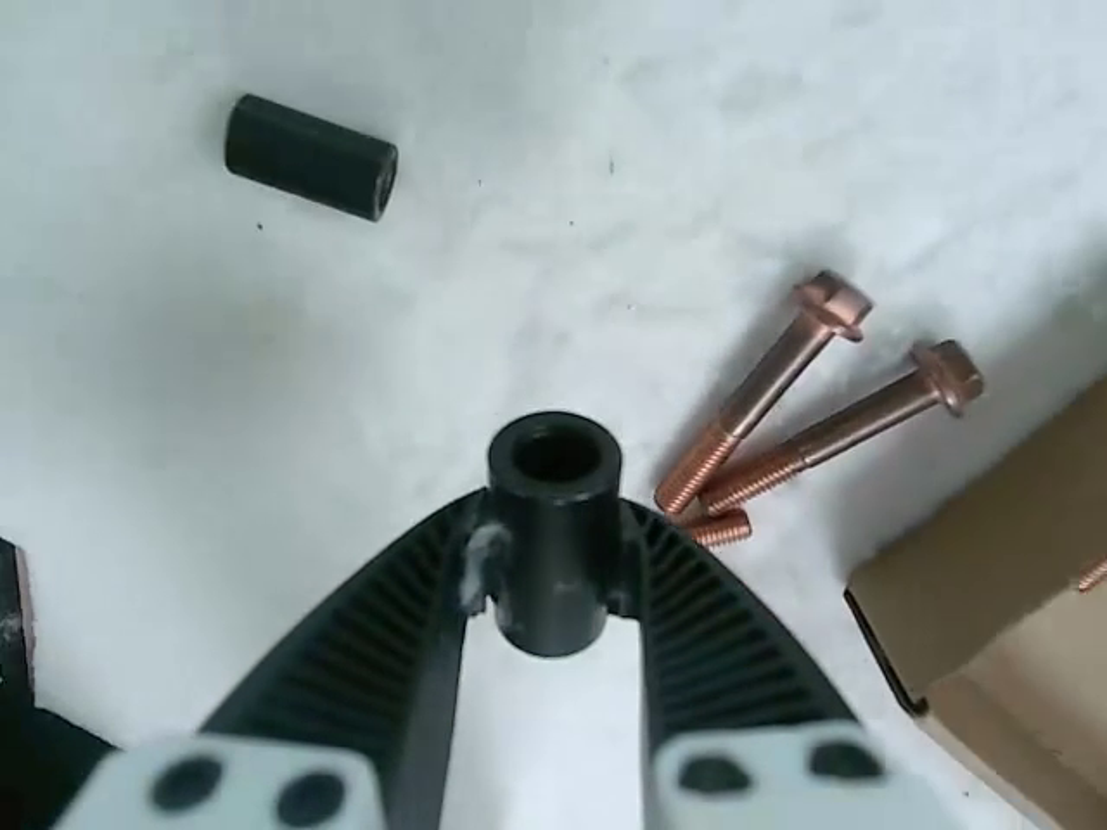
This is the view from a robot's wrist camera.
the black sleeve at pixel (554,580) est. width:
0.9 in.
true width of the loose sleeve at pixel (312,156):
0.7 in.
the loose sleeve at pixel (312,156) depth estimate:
6.8 in.
